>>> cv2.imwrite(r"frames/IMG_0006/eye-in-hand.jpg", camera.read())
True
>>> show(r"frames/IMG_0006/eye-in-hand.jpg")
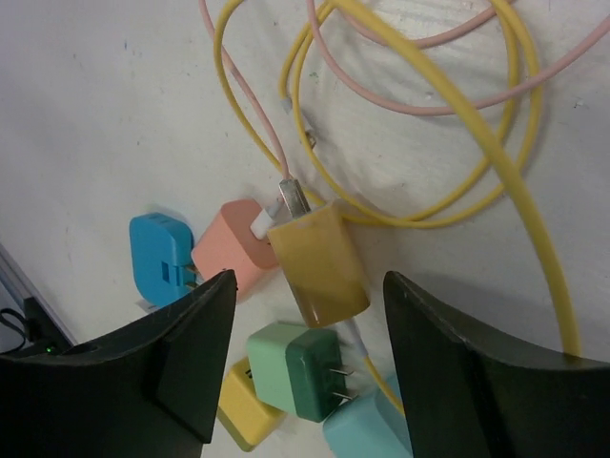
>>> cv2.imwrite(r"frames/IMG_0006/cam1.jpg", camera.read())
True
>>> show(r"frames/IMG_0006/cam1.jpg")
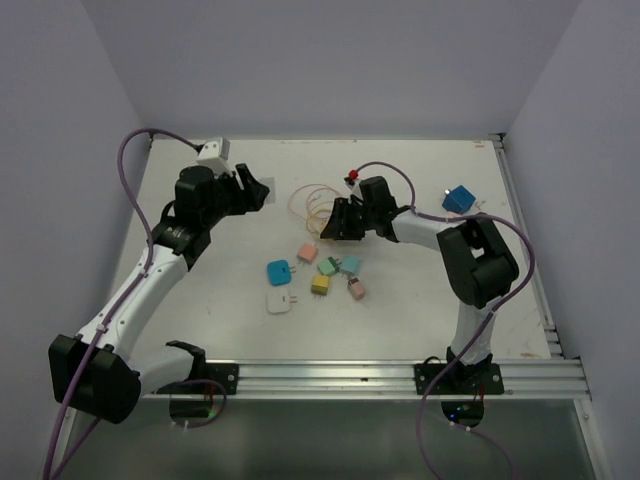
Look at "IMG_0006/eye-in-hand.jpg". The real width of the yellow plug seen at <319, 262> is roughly 28 mm.
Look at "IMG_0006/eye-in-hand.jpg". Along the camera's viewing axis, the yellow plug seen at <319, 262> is 137 mm out.
